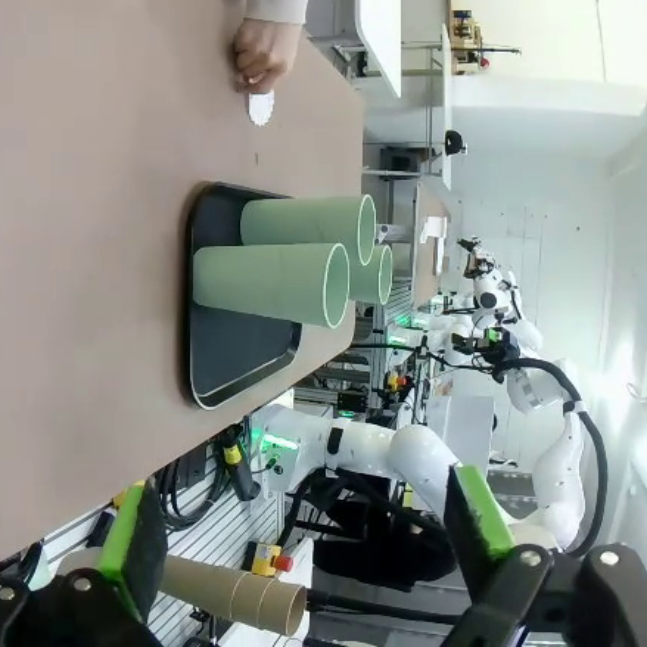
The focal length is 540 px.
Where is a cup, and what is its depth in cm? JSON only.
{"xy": [288, 282], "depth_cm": 51.5}
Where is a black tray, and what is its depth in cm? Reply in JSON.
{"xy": [236, 351], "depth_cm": 68.9}
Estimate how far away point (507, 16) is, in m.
4.313
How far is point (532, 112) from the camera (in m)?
3.764
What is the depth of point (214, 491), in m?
0.951
